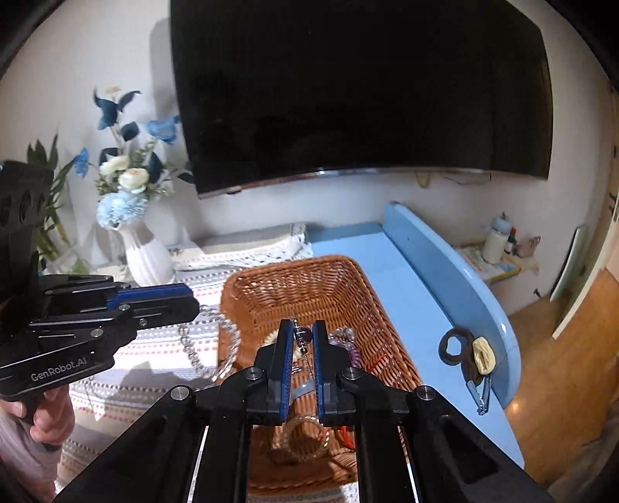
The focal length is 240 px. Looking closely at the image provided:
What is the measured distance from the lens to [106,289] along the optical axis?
122 millimetres

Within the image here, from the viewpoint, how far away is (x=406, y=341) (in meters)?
0.296

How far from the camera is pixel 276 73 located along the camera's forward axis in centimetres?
27.1

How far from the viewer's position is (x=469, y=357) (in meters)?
0.239

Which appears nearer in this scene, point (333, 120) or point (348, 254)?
point (333, 120)

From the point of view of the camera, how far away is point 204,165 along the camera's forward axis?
340mm

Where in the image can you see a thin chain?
(302, 334)

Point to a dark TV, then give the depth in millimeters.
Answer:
[359,88], 297 millimeters

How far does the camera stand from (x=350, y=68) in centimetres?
27.5

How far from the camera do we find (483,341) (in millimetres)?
228

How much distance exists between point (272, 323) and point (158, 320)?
0.741ft

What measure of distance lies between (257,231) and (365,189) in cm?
26.3

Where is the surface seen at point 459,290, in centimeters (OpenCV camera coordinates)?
(21.9, 3.6, 28.7)

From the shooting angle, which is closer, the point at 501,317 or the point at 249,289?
the point at 501,317

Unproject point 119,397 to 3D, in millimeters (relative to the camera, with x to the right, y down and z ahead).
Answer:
(-285, 205, 241)

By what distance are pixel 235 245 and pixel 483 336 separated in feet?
1.591

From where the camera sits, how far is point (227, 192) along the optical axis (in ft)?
1.231

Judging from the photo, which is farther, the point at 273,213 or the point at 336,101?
the point at 273,213

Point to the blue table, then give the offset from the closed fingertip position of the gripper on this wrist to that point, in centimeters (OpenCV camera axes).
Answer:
[406, 279], offset (17.9, -1.1, 26.7)

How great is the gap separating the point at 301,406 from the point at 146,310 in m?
0.192

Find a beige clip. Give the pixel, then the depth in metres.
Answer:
[483, 356], 0.225 metres
